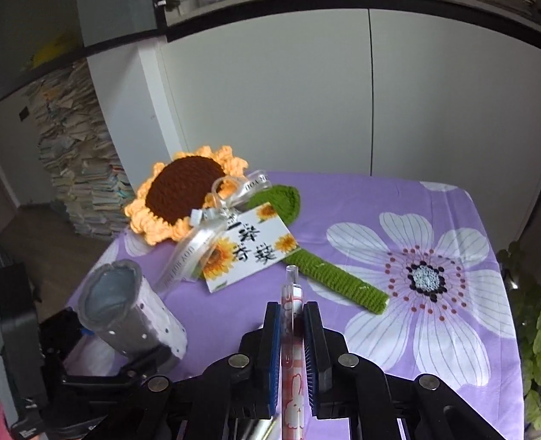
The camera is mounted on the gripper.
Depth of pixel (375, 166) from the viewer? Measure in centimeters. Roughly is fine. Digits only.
62

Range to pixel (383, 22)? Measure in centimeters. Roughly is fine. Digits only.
40

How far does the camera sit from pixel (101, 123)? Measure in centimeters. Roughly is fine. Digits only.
80

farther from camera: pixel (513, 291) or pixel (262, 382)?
pixel (513, 291)

